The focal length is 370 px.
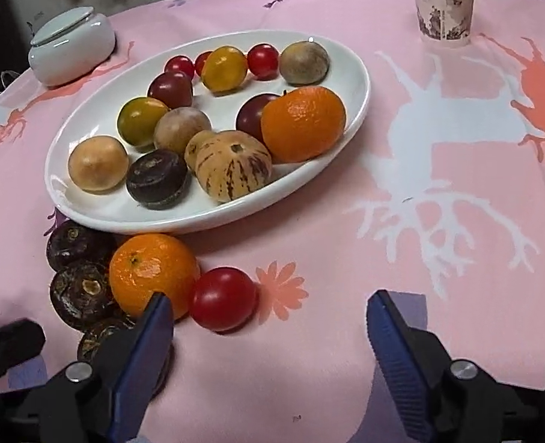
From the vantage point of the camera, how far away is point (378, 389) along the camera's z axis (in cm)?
14.1

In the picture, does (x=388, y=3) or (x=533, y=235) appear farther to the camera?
(x=388, y=3)

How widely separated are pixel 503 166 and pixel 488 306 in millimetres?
96

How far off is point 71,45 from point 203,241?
0.396 metres

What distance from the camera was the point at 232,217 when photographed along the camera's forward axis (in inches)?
7.35

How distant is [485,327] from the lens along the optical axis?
143 mm

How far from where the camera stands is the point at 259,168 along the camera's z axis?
0.641ft

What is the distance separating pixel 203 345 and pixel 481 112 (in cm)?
24.0

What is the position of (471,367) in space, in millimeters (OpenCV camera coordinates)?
(48, 36, 75)

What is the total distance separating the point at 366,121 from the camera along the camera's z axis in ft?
0.826

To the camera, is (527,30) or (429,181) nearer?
(429,181)

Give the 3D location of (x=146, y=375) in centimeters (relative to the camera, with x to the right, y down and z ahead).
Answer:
(-3.5, 4.3, 9.2)

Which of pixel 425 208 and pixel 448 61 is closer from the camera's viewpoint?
pixel 425 208

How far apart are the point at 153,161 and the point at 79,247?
0.071 metres

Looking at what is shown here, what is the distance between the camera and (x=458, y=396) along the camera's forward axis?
0.229 ft

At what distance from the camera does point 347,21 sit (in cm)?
36.6

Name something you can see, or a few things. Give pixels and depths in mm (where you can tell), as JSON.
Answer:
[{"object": "red tomato", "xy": [223, 299], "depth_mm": 161}, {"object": "white plate", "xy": [357, 94]}, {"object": "lidded white jar", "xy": [71, 47], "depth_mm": 411}, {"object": "paper cup", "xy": [444, 1], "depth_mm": 266}]

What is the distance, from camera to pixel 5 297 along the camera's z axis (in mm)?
213
